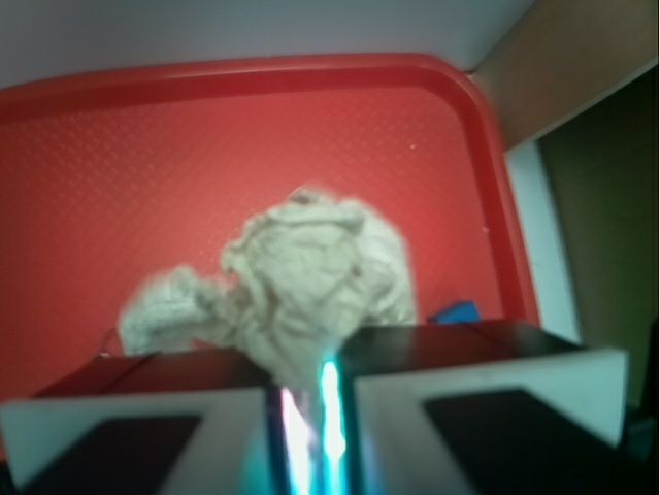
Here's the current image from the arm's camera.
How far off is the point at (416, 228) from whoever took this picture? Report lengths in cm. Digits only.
23.3
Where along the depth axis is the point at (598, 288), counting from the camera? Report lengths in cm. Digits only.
23.1
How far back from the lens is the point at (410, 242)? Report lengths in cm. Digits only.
23.1
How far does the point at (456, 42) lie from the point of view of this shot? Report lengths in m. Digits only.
0.237
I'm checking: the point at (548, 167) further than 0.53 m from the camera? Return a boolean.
False
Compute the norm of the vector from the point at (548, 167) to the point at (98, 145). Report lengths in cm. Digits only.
32.7
